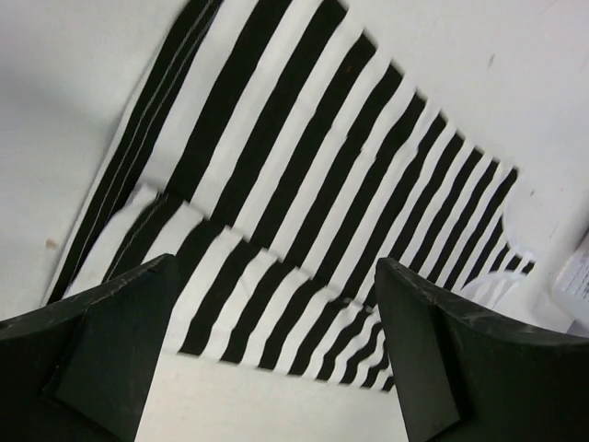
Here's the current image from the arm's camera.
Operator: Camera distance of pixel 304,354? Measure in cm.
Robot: 36.2 centimetres.
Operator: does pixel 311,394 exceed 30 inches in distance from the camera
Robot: No.
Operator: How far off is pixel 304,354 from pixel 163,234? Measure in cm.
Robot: 19.4 centimetres.
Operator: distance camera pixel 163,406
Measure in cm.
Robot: 30.3 centimetres.
